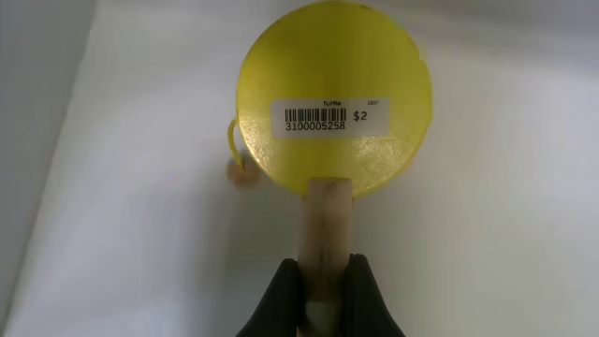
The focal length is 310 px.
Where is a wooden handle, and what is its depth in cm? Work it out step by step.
Position in the image: (325, 242)
Opposite edges: (299, 254), (348, 260)
Size in the image = √((348 - 299)² + (260 - 254)²) = 49 px
True size ≈ 1.4 cm
Distance from the camera = focal length · true size / size in the image = 310 · 1.4 / 49 = 8.9 cm
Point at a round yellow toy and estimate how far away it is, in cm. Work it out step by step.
Position in the image: (335, 95)
Opposite edges: (246, 58), (420, 142)
Size in the image = √((420 - 246)² + (142 - 58)²) = 193 px
True size ≈ 5.4 cm
Distance from the camera = focal length · true size / size in the image = 310 · 5.4 / 193 = 8.7 cm
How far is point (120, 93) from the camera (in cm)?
12.6
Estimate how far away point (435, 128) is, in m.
0.135
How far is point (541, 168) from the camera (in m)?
0.136
